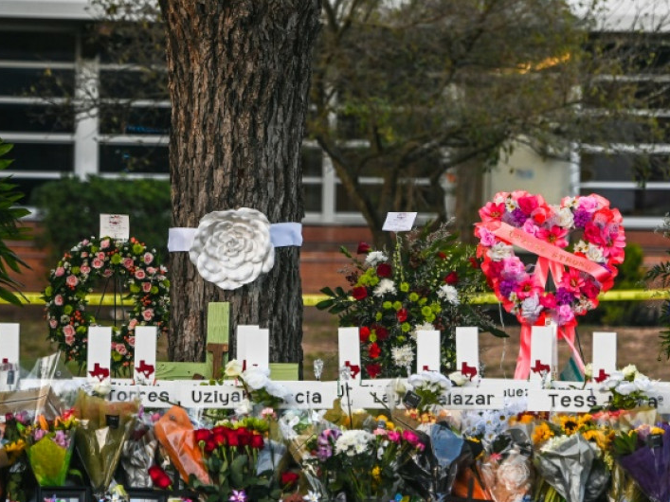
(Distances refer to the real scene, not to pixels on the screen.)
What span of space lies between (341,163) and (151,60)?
2.05 meters

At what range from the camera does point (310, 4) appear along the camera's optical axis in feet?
34.8

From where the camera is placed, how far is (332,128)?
23658 mm

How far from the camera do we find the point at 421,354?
8.81 metres

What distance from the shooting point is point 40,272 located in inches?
1109

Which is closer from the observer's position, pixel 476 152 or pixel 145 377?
pixel 145 377

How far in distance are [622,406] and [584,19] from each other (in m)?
14.4

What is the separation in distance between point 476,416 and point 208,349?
2.07 meters

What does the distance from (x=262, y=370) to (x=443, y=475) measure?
3.19 ft

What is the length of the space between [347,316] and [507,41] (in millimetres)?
10993

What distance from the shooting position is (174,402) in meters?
8.55

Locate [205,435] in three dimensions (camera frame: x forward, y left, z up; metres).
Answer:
(7.62, 0.41, -0.58)

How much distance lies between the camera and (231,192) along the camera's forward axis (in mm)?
10482

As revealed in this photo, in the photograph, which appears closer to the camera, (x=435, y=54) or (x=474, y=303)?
(x=474, y=303)

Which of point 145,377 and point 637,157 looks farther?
point 637,157

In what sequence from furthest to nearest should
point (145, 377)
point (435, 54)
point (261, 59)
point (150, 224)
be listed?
point (150, 224) > point (435, 54) > point (261, 59) > point (145, 377)

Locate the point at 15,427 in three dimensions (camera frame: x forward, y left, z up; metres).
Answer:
(7.79, 1.02, -0.57)

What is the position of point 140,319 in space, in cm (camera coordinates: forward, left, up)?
(1229, 98, -35)

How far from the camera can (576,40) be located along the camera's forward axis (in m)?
21.7

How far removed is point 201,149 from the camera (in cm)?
1055

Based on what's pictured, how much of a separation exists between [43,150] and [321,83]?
9.69m

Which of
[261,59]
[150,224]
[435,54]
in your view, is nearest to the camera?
[261,59]

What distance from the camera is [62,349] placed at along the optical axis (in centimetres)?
1227
